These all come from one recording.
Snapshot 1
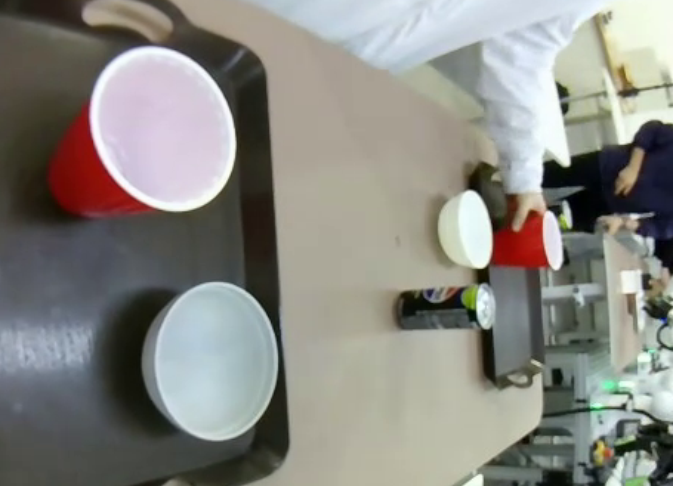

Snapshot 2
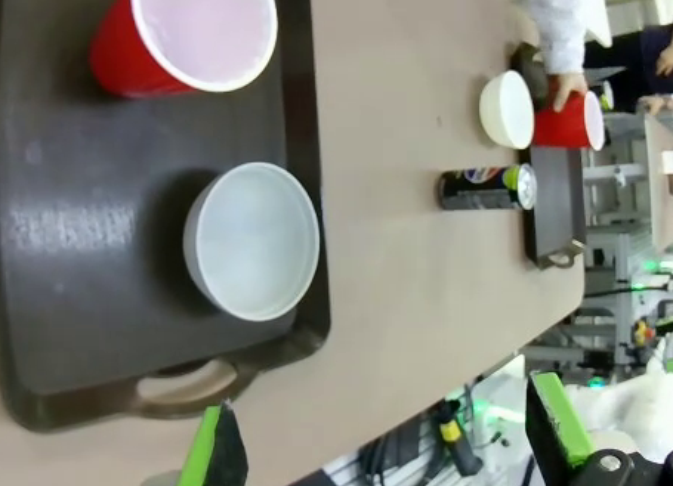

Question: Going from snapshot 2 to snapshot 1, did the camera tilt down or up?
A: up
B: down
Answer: A

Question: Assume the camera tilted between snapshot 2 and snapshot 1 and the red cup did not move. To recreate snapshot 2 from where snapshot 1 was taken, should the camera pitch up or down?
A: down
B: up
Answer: A

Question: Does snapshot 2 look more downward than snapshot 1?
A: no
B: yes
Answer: B

